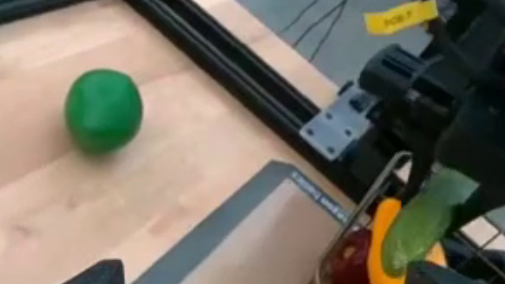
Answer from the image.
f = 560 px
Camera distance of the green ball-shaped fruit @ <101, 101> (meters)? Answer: 0.464 meters
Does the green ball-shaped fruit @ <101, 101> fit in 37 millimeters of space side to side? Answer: No
